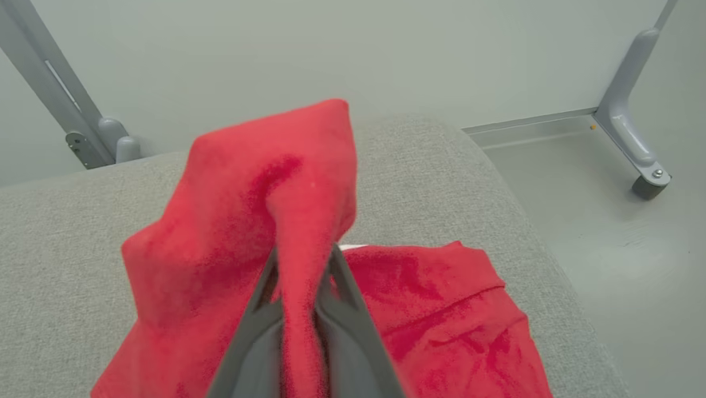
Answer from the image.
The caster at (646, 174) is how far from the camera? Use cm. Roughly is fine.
83 cm
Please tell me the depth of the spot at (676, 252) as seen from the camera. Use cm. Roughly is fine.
75 cm
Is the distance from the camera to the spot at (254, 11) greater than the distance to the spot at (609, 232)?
No
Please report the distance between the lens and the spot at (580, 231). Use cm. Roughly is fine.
77 cm
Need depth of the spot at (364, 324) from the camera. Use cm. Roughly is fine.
8 cm
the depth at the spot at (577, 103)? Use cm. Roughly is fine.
84 cm
